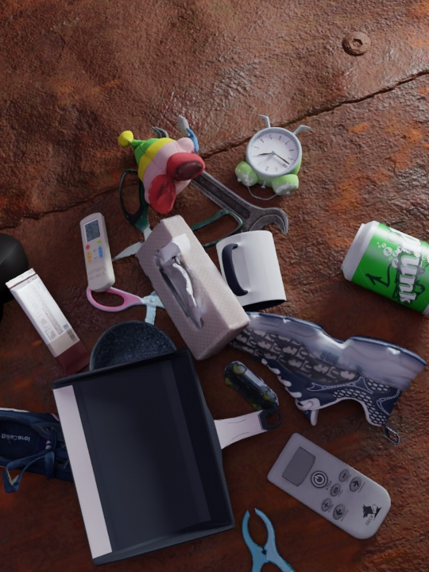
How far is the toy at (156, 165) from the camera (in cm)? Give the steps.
Edge pixels: (125, 130), (166, 214)
Actual size across the line of sight ≈ 13.6 cm
Apparent size = sqrt((166 - 125)^2 + (214 - 130)^2) = 93 px
Focal length ≈ 730 px
Depth = focal length * actual size / apparent size = 730 * 13.6 / 93 = 106.8 cm
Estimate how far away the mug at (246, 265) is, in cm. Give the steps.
Edge pixels: (241, 232), (259, 310)
Actual size across the line of sight ≈ 10.9 cm
Apparent size = sqrt((259 - 241)^2 + (310 - 232)^2) = 80 px
Depth = focal length * actual size / apparent size = 730 * 10.9 / 80 = 99.5 cm
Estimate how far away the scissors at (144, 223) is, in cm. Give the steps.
Edge pixels: (125, 217), (240, 218)
Actual size across the line of sight ≈ 17.0 cm
Apparent size = sqrt((240 - 125)^2 + (218 - 217)^2) = 115 px
Depth = focal length * actual size / apparent size = 730 * 17.0 / 115 = 107.9 cm
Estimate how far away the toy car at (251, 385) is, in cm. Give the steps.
Edge pixels: (226, 365), (277, 409)
Actual size across the line of sight ≈ 9.2 cm
Apparent size = sqrt((277 - 226)^2 + (409 - 365)^2) = 67 px
Depth = focal length * actual size / apparent size = 730 * 9.2 / 67 = 100.2 cm
